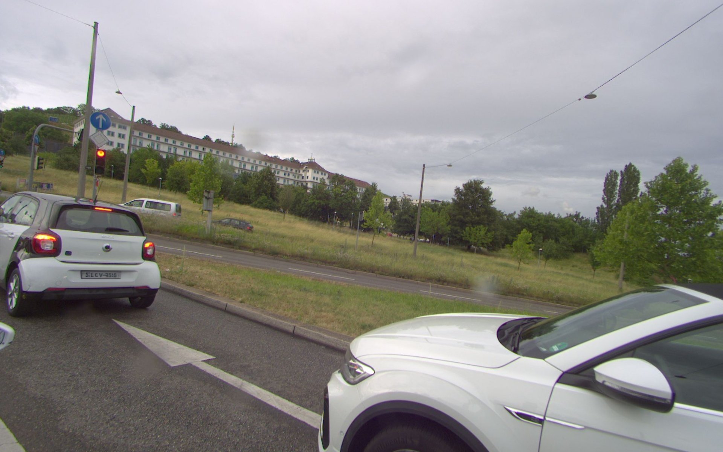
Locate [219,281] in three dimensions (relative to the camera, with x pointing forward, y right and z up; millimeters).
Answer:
(8454, -3262, -1005)

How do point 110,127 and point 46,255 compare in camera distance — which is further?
point 110,127

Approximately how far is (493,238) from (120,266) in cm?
7435

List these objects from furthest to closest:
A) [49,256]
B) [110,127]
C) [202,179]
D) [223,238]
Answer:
[202,179]
[223,238]
[110,127]
[49,256]

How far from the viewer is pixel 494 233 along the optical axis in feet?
245

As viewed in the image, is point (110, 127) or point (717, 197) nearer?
point (110, 127)

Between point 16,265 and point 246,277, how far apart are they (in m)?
6.12

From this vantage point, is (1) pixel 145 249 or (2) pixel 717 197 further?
(2) pixel 717 197

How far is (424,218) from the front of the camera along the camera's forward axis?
67.9 meters

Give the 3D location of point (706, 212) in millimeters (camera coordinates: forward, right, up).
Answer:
(23981, 22159, 1477)

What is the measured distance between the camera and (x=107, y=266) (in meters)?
5.00

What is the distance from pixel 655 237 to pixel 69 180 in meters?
76.3

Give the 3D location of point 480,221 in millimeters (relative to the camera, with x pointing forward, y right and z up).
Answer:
(74161, 23397, 2768)

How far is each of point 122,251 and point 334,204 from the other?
244 feet

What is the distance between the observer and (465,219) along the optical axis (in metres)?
74.2

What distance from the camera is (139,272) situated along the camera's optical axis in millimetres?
5302

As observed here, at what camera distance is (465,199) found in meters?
75.9

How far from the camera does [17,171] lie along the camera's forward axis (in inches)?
2302

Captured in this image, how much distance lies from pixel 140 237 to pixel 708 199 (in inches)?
1332

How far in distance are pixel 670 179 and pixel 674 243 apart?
15.2ft

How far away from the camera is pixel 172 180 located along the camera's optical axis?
74060mm

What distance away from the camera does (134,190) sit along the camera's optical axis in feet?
203

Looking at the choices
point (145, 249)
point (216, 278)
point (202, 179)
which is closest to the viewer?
point (145, 249)
